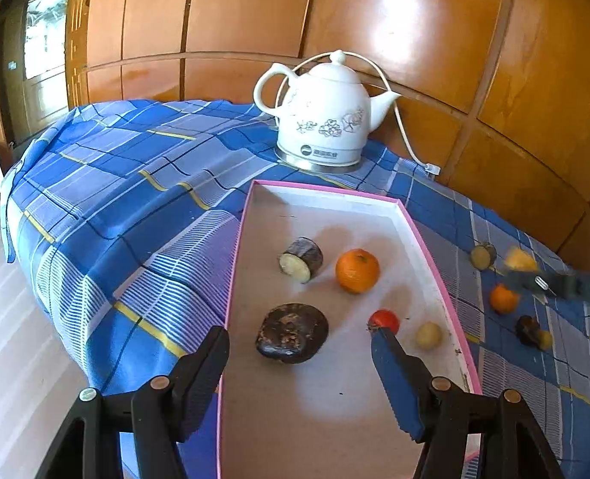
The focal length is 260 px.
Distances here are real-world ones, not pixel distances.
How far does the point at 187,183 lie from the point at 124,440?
0.284 m

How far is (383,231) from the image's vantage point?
1.023 ft

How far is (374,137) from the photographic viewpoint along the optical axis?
543 millimetres

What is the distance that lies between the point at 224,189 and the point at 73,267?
0.700 feet

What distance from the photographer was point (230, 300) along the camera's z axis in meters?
0.180

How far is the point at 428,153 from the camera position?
0.500 metres

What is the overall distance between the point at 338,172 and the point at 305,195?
12.9 centimetres

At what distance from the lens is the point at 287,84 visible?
1.842ft

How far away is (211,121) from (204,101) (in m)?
0.162

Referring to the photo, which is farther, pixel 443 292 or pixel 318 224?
pixel 318 224

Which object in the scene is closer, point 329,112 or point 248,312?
point 248,312

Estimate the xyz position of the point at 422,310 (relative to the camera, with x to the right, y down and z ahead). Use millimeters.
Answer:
(125, 68, 229)

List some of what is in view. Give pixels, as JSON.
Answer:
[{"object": "small dark fruit", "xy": [527, 330]}]

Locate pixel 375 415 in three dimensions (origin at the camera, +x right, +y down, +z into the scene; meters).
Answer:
(0.058, 0.125, 0.151)

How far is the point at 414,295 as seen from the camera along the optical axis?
242mm

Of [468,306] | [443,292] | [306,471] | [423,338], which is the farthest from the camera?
[468,306]

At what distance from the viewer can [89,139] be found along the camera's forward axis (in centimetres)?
45.6

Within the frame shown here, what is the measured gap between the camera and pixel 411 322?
0.217m
